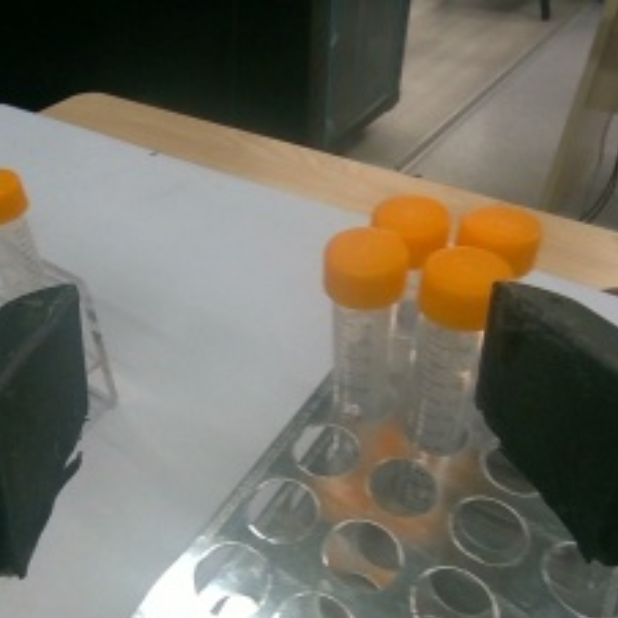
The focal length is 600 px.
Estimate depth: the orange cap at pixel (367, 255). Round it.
6 in
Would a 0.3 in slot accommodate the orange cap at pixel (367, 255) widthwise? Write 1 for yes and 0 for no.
0
